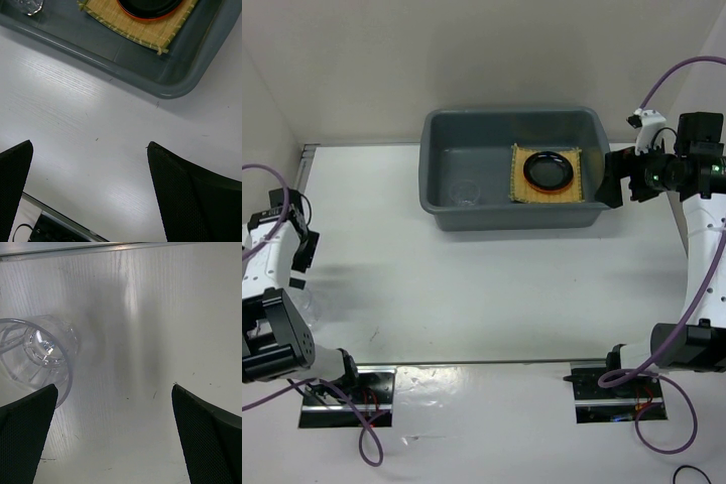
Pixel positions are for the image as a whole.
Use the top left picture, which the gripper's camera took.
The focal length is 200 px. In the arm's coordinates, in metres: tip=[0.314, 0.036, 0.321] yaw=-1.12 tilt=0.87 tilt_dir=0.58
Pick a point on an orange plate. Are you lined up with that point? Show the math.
Orange plate: pixel (145, 19)
Where the gripper would land if it went straight down: (115, 126)
Offset right in the picture ≈ 0.063 m
Offset up in the picture ≈ 0.224 m
Picture right, in the arm's axes = (cos(yaw), sin(yaw)) = (cos(-1.12), sin(-1.12)) = (0.436, -0.900)
Picture up, in the arm's axes = (-sin(yaw), cos(yaw)) = (0.900, 0.436)
Move = offset right × picture right + offset up × picture up = 0.063 × (0.436, -0.900) + 0.224 × (0.900, 0.436) = (0.229, 0.041) m
Target = tip + move = (0.314, 0.036) + (0.229, 0.041) = (0.543, 0.077) m
Distance to move = √(0.229² + 0.041²) = 0.233 m
Lined up (within 0.02 m)? 0.233 ≥ 0.02, so no
